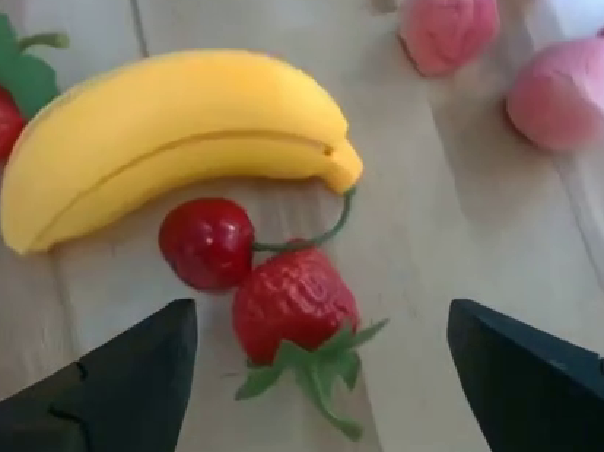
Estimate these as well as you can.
Picture this frame reflected across its vertical center line. On which side of the pink fruit at (x=566, y=99), left or right, does the banana land? Answer: right
Measuring horizontal pixel position from the image's left edge, is the pink fruit at (x=566, y=99) nearer to that edge than the banana? Answer: no
